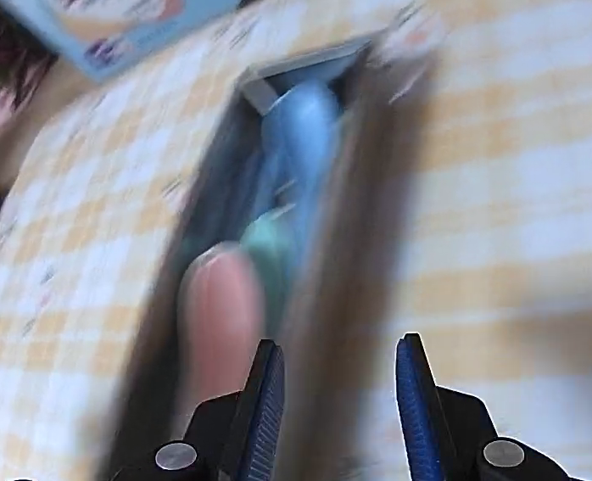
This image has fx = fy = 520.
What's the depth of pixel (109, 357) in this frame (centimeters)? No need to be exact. 31cm
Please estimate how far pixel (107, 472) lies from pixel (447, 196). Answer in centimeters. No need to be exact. 20cm
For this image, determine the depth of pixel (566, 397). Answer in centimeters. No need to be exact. 16cm
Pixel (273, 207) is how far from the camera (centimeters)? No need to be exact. 29cm
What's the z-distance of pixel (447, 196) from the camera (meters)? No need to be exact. 0.23m
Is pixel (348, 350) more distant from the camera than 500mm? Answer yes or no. no
